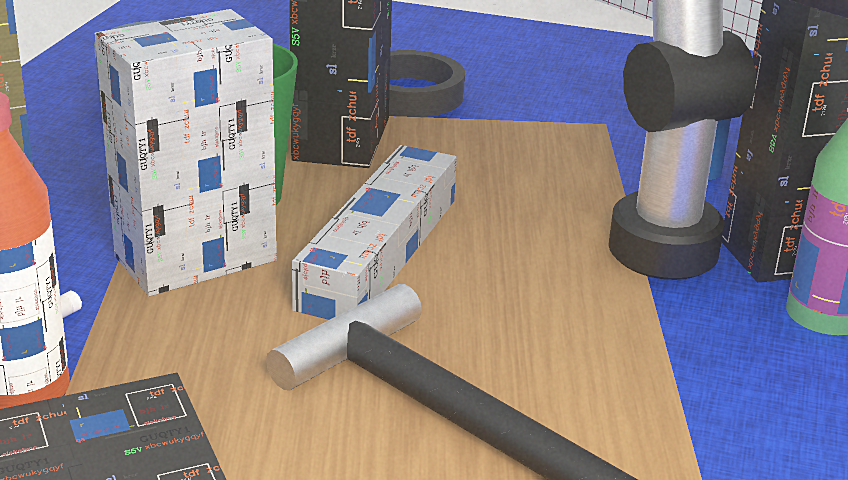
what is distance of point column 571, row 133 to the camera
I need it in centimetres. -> 114 cm.
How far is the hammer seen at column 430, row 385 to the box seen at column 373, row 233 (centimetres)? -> 15 cm.
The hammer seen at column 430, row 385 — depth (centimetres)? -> 78 cm.
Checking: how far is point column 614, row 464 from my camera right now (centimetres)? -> 76 cm.
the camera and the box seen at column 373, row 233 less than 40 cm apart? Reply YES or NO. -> NO.
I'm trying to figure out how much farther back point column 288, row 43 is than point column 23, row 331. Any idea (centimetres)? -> 55 cm.
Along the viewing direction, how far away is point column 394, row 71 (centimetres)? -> 123 cm.
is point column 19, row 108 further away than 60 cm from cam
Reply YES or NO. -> YES.
